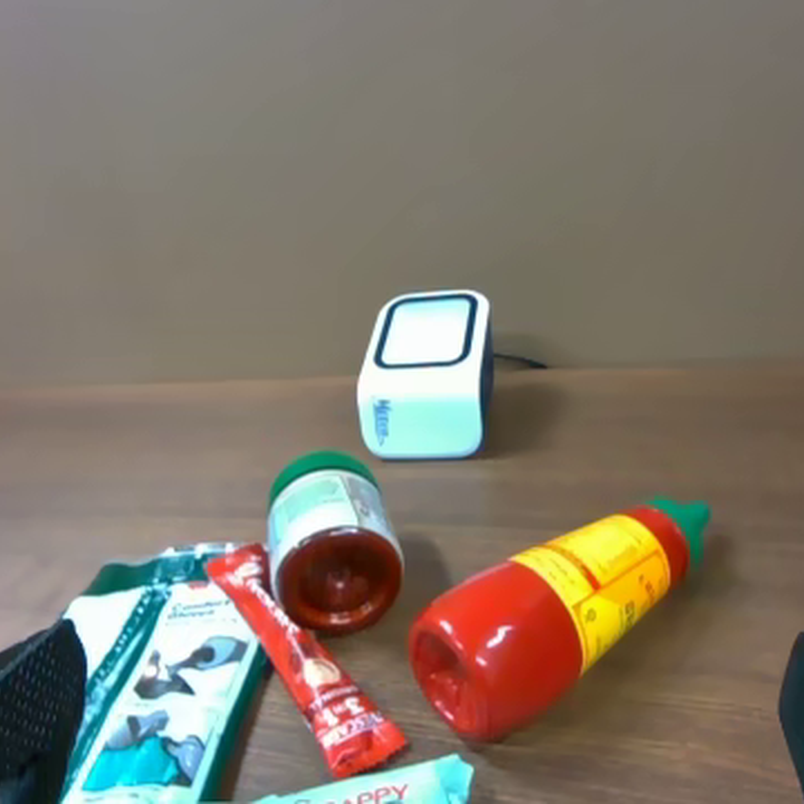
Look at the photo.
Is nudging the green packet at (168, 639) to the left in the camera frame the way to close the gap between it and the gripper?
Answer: no
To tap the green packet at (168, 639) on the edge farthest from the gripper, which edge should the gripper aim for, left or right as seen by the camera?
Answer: left
